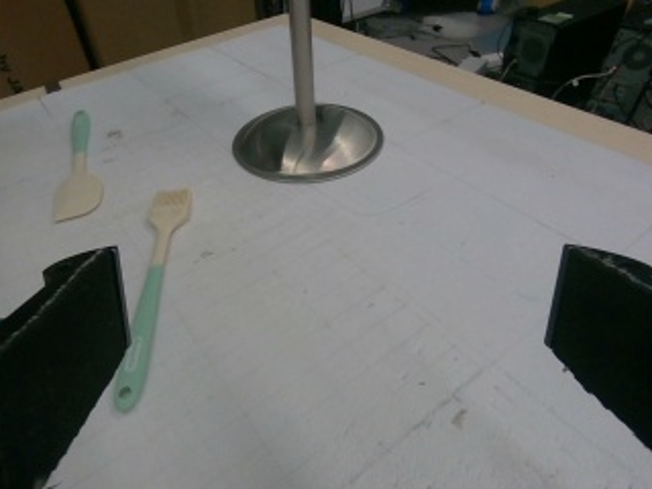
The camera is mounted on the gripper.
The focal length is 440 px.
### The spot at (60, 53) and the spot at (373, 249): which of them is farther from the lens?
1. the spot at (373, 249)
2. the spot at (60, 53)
2. the spot at (60, 53)

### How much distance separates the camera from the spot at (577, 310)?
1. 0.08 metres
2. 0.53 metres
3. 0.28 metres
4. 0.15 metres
1. 0.08 metres

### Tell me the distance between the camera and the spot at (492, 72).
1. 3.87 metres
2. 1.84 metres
2. 1.84 metres

